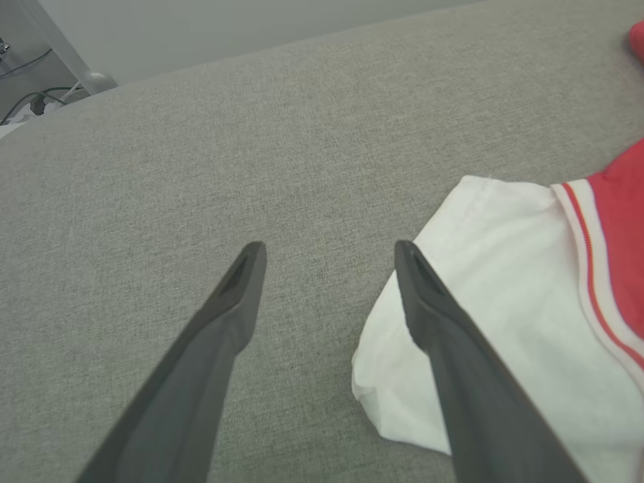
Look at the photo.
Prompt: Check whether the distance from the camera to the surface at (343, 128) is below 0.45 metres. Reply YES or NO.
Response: YES.

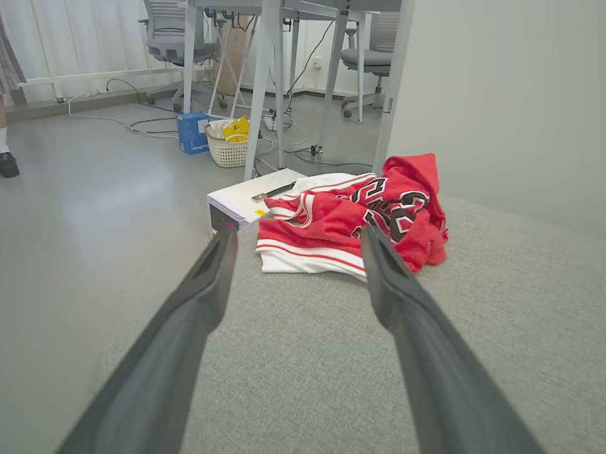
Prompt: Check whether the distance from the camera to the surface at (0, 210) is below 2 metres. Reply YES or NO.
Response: YES.

